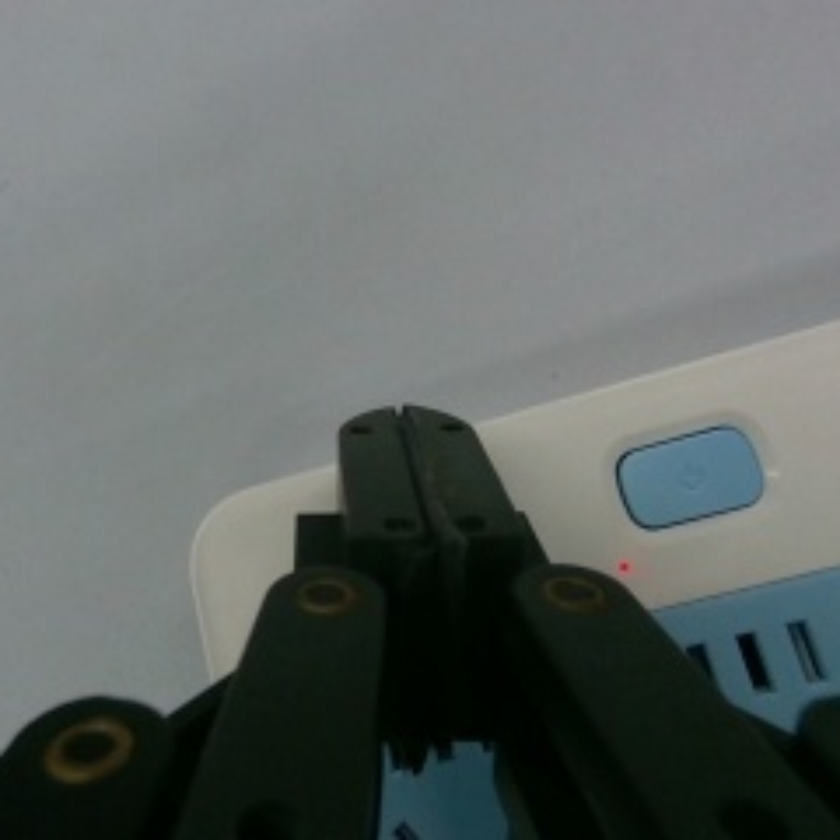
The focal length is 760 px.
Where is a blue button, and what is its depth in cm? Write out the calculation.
Location: (691, 477)
Endpoints: (625, 494), (757, 461)
Size in pixels = sqrt((757 - 625)^2 + (494 - 461)^2) = 136 px
Real size: about 1.8 cm
Depth = focal length * real size / size in pixels = 760 * 1.8 / 136 = 10.1 cm
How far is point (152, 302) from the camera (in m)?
0.161
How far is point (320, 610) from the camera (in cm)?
6.9
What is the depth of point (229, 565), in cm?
11.7
